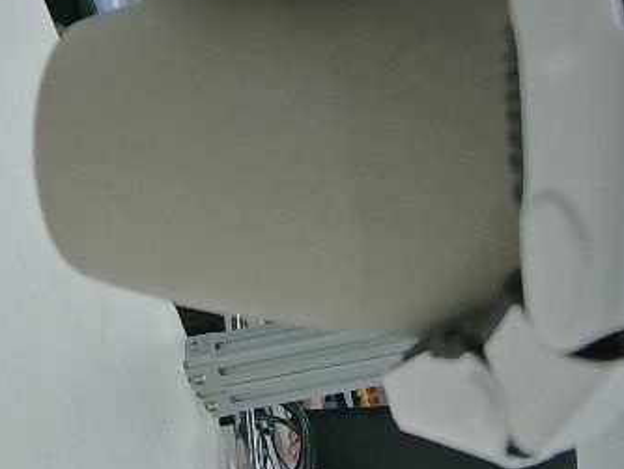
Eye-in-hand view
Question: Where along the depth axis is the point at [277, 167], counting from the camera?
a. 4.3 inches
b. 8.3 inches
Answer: a. 4.3 inches

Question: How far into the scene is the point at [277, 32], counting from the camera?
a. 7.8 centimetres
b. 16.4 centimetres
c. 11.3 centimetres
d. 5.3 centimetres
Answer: c. 11.3 centimetres

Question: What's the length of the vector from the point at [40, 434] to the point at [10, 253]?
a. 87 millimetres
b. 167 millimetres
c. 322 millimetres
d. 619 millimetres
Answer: a. 87 millimetres

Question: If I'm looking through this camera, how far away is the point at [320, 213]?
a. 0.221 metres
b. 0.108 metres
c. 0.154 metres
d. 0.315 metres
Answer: b. 0.108 metres

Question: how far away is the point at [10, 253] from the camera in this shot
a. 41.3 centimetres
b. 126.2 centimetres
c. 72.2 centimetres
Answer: a. 41.3 centimetres

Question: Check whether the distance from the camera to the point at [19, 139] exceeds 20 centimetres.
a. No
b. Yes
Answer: b. Yes

